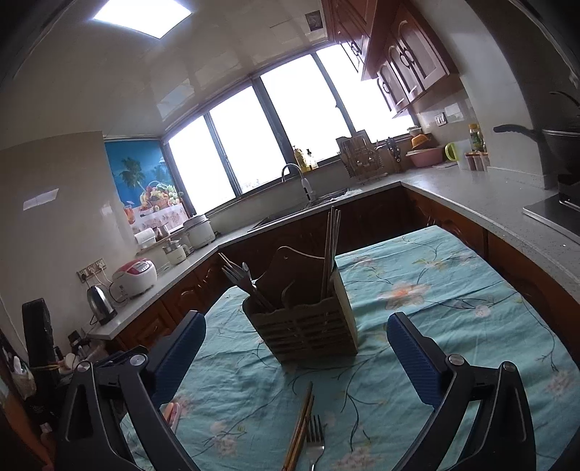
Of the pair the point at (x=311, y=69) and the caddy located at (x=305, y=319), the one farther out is the point at (x=311, y=69).
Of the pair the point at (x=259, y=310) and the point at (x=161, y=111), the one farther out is the point at (x=161, y=111).
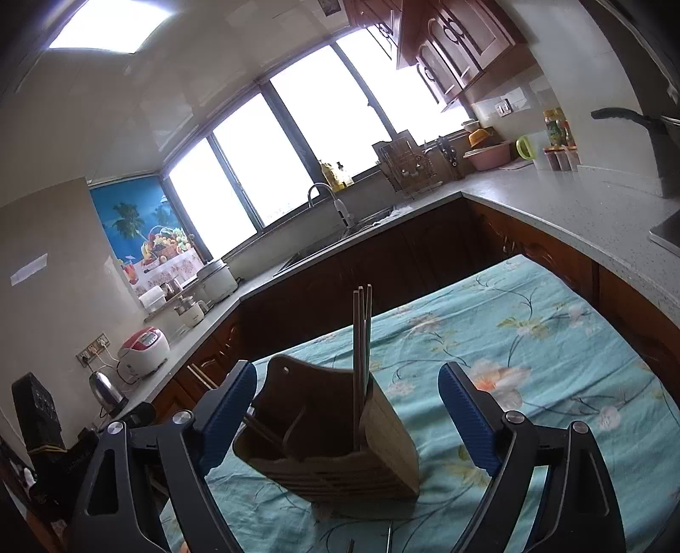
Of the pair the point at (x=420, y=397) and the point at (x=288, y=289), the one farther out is the point at (x=288, y=289).
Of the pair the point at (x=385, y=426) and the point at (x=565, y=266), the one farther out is the point at (x=565, y=266).
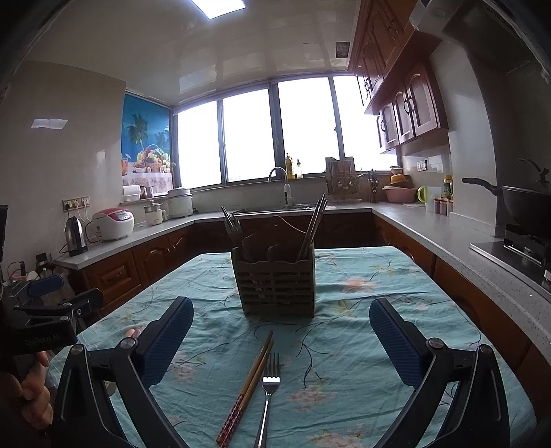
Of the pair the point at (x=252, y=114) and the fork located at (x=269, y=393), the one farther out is the point at (x=252, y=114).
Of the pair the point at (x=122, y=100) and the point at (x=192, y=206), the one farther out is the point at (x=192, y=206).
